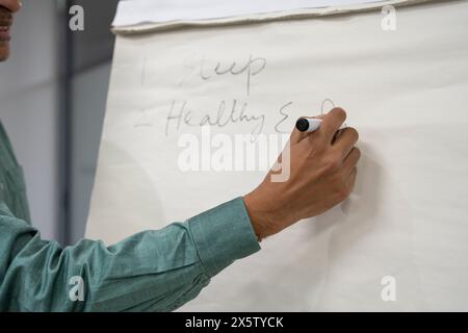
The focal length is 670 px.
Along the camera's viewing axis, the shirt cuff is 67 centimeters out.
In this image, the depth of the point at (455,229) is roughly 69 centimeters.
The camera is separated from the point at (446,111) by 69 centimeters.
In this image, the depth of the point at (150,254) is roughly 67 centimeters.
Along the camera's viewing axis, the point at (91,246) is 70 centimeters out.
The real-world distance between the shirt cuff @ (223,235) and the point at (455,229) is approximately 24 centimeters.
